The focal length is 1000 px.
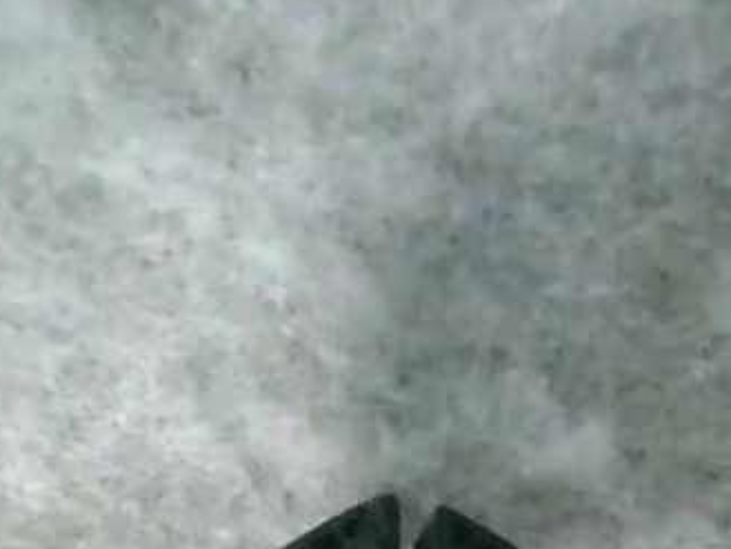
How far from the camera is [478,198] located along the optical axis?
0.107 m

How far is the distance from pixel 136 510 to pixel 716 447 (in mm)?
71

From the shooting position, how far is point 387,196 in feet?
0.355

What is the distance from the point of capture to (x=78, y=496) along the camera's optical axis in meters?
0.126

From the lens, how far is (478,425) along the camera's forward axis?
115 mm

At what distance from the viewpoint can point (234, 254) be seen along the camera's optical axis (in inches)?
4.43

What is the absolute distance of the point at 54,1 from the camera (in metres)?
0.106

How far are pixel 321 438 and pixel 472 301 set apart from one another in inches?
0.99

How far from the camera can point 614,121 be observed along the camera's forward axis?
102mm

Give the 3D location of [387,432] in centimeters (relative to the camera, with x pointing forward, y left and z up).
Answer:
(11.7, -0.3, -1.9)

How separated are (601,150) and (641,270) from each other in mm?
14

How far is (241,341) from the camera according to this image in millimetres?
116

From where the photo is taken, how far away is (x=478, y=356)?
11.3 centimetres

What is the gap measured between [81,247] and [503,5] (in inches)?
2.05

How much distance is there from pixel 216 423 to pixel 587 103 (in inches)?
2.21

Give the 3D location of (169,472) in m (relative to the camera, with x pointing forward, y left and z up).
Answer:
(0.123, 0.023, -0.024)

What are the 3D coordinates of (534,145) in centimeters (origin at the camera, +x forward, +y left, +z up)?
(10.4, -1.7, 1.3)

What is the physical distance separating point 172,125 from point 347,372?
32 millimetres
